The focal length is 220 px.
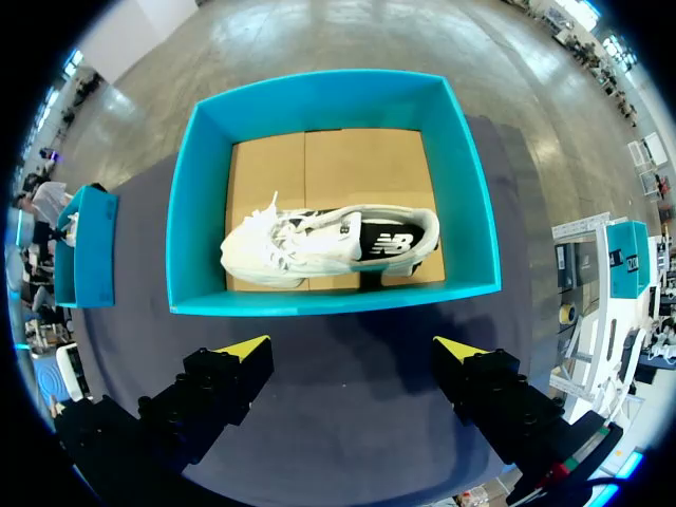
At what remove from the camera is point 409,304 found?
195 millimetres

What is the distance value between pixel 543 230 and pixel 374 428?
0.53 m

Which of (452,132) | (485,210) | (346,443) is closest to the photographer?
(485,210)

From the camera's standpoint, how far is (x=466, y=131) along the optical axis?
210 millimetres

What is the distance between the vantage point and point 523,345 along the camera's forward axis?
1.086 feet

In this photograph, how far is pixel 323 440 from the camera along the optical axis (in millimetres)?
309

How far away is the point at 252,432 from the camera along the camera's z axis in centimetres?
30.5

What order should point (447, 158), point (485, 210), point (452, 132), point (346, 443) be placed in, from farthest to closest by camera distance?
point (346, 443) → point (447, 158) → point (452, 132) → point (485, 210)

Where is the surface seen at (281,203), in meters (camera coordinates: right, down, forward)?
(-0.113, -0.090, 0.333)

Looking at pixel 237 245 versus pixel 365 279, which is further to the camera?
pixel 365 279

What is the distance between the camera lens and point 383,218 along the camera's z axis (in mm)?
282

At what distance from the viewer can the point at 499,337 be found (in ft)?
1.09

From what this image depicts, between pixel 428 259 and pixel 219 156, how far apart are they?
38.5cm

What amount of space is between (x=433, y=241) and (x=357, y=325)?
0.579 ft

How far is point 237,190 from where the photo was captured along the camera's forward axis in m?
0.33

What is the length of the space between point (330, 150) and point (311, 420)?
0.47 m

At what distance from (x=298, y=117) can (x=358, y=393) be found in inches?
18.19

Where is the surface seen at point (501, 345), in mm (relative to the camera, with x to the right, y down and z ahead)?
(281, 163, 330)

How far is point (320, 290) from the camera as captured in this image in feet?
1.04

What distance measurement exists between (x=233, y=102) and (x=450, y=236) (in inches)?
14.98

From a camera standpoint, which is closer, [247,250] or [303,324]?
[247,250]

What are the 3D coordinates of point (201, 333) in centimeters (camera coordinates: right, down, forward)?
(-27.3, 13.3, 31.8)
